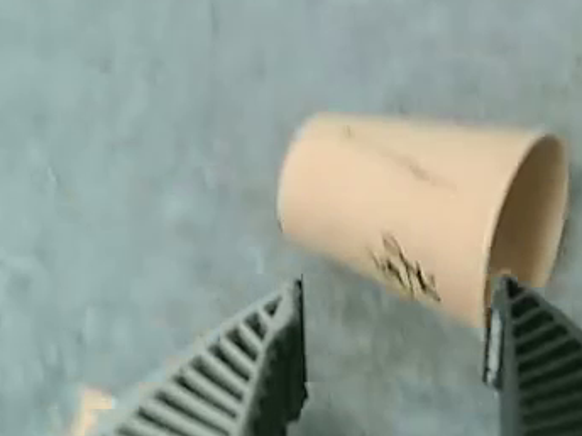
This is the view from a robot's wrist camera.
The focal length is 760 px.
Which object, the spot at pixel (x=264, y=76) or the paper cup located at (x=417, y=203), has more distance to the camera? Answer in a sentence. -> Between the spot at pixel (x=264, y=76) and the paper cup located at (x=417, y=203), the object deeper in the scene is the spot at pixel (x=264, y=76).
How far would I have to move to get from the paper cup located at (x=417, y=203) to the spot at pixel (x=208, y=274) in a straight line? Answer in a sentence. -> The distance separating the paper cup located at (x=417, y=203) and the spot at pixel (x=208, y=274) is roughly 10 cm.
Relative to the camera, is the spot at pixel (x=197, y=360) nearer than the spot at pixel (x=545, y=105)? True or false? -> true
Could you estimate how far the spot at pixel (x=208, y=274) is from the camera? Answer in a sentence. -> The range from the camera to the spot at pixel (x=208, y=274) is 30 cm.
